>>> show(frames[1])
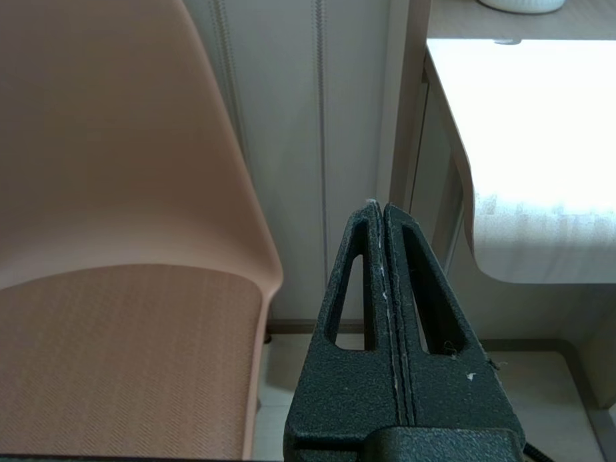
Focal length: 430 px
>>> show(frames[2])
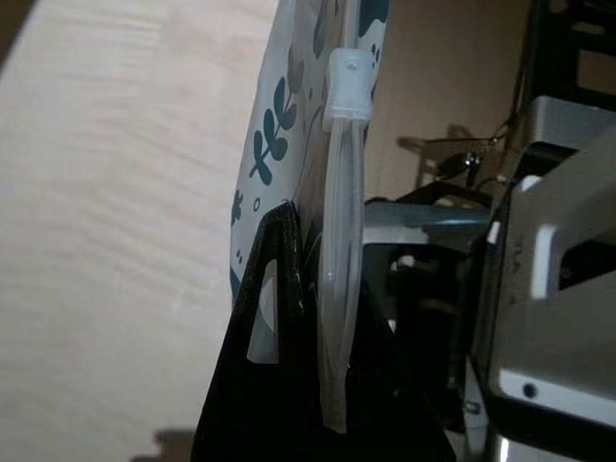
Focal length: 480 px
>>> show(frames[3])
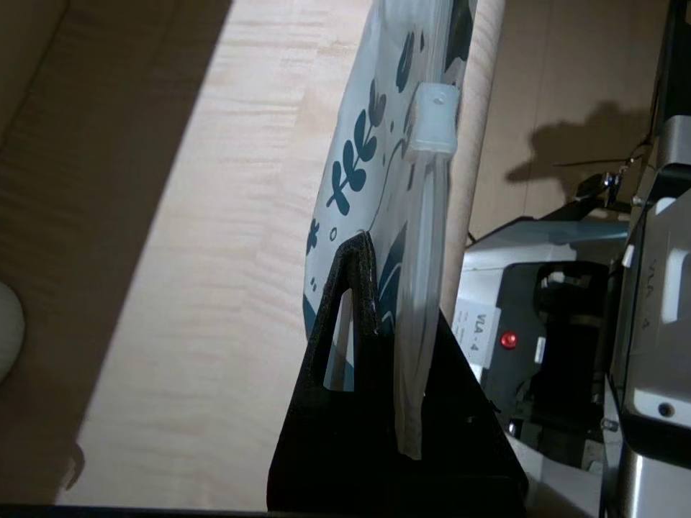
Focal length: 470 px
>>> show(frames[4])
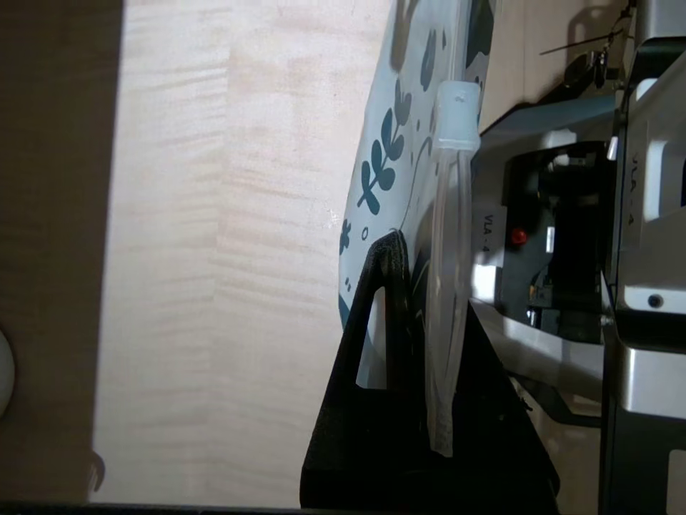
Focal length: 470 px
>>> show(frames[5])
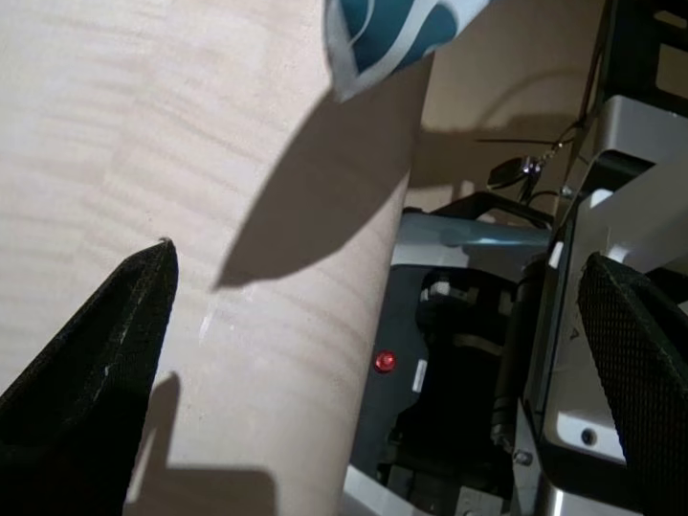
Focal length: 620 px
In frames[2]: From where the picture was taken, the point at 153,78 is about 27.0 cm away.
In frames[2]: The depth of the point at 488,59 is 132.2 cm.
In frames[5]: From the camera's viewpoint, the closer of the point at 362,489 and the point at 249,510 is the point at 249,510.
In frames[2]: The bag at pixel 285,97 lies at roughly 13.9 cm from the camera.
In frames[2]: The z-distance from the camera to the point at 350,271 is 7.5 cm.
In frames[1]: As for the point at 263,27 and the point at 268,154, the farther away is the point at 268,154.
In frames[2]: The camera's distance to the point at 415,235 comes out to 86.4 cm.
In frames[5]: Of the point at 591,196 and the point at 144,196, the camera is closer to the point at 144,196.
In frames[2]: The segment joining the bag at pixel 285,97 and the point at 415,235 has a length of 75.3 cm.
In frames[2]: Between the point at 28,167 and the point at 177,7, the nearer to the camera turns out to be the point at 28,167.
